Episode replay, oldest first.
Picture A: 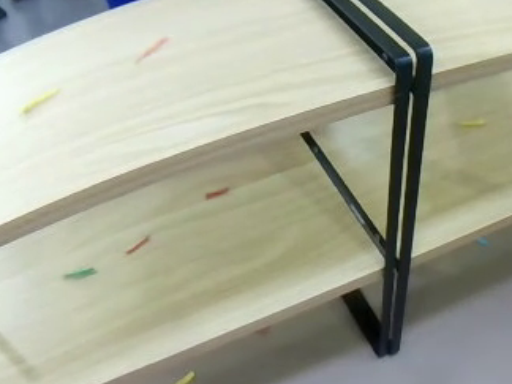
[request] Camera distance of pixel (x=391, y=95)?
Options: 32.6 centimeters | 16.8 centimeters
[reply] 32.6 centimeters
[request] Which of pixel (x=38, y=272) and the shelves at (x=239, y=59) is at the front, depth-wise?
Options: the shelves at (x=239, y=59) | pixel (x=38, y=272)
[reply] the shelves at (x=239, y=59)
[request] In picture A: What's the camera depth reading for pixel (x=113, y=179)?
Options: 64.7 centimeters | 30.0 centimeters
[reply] 30.0 centimeters
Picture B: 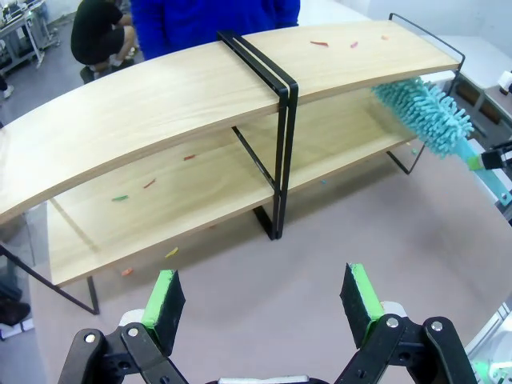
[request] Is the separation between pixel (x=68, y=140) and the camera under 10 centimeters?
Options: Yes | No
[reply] No
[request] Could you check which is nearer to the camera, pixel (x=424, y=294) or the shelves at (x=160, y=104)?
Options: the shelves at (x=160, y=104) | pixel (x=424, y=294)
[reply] the shelves at (x=160, y=104)
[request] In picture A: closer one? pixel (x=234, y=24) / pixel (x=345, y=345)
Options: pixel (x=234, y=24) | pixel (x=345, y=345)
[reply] pixel (x=234, y=24)
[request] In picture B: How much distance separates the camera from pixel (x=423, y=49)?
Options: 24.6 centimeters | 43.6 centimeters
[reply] 43.6 centimeters
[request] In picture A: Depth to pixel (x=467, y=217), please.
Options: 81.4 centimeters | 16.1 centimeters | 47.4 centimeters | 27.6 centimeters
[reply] 47.4 centimeters
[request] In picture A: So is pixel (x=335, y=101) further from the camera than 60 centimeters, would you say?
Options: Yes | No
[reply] No
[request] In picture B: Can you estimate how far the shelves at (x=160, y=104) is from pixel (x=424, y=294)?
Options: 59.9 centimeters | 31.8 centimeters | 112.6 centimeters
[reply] 59.9 centimeters
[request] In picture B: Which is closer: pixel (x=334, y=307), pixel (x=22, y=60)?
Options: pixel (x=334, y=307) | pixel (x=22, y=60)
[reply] pixel (x=334, y=307)
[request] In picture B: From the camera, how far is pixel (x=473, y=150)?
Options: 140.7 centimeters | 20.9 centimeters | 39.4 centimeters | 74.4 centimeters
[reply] 39.4 centimeters
